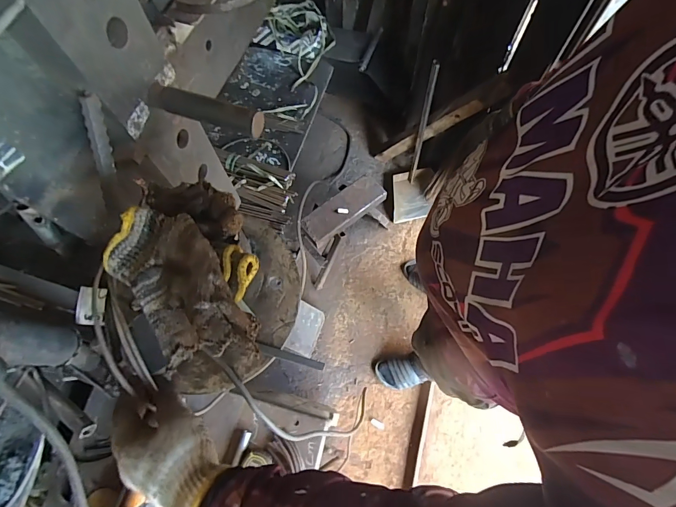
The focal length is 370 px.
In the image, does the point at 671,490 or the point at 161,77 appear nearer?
the point at 671,490

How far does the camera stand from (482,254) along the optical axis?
300 millimetres

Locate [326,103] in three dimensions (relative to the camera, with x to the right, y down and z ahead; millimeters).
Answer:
(-48, -627, 1550)

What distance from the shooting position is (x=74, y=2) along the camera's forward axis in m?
0.367

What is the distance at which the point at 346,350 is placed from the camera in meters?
1.283

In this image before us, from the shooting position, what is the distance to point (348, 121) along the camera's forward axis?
159.1 cm

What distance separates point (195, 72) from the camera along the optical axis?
23.58 inches

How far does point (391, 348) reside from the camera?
50.70 inches

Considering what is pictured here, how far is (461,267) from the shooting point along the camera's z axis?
315 mm

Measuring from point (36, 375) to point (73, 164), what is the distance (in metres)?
0.285

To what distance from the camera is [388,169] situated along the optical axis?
1531 mm

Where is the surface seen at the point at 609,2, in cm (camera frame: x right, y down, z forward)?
(47.1, -43.6, 64.2)

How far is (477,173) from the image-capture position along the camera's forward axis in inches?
13.16

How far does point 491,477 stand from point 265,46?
60.91 inches

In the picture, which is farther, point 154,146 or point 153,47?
point 154,146

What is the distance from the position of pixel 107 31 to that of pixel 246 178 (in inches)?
24.25

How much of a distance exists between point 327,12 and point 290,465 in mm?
1327

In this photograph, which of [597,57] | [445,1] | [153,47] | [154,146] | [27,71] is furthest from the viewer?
[445,1]

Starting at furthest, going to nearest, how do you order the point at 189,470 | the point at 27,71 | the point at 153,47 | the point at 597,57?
the point at 153,47 > the point at 27,71 > the point at 189,470 > the point at 597,57

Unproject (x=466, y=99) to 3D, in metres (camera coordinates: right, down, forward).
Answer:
(0.384, -0.460, 1.105)

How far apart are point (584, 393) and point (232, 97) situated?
120.1 cm

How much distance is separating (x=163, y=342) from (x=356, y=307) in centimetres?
101.7
